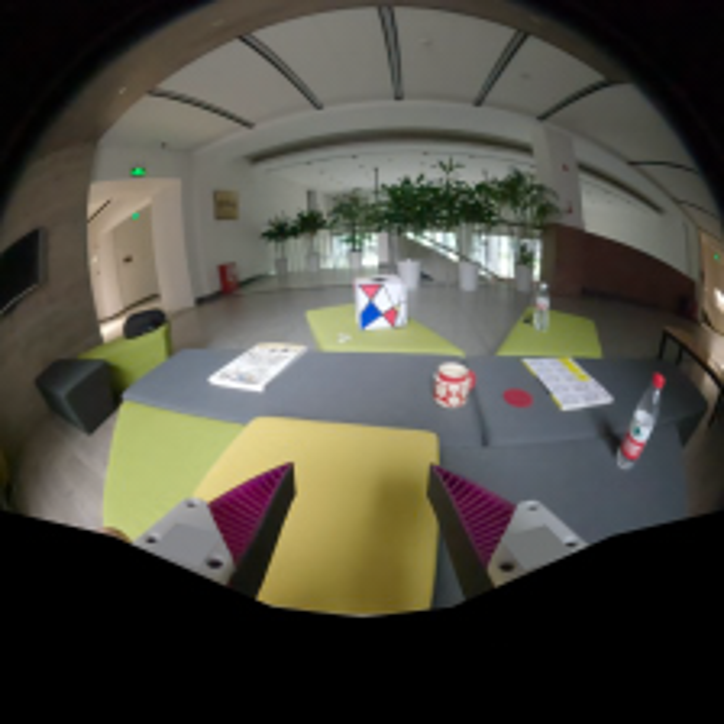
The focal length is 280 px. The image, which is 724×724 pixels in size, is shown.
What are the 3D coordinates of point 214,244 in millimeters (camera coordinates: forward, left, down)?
(4649, 2889, -2294)

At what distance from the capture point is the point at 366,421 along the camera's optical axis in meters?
0.679

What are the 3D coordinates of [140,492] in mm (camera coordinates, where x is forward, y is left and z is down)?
(435, 512, 304)

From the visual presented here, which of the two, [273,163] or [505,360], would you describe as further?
[273,163]

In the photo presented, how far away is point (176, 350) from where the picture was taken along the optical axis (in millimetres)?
2488

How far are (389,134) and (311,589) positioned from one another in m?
6.599

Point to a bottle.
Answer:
[644,421]

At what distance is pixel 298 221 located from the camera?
5888 mm

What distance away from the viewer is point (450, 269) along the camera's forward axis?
5279 millimetres

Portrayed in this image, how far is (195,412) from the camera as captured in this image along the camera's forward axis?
754mm

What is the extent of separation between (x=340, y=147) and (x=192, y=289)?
424.9 centimetres

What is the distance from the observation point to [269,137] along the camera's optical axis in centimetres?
373.8

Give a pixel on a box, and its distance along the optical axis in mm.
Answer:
(383, 308), 1244 mm

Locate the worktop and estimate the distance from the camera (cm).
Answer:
(324, 405), 75.5 cm

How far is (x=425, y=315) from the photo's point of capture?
2.883m

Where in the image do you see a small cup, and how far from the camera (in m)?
(454, 386), 0.673 m

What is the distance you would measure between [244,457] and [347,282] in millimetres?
4621

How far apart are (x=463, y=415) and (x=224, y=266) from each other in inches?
213.94

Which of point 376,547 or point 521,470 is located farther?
point 521,470

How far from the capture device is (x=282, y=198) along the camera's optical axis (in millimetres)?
6680

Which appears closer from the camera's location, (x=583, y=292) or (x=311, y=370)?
(x=311, y=370)
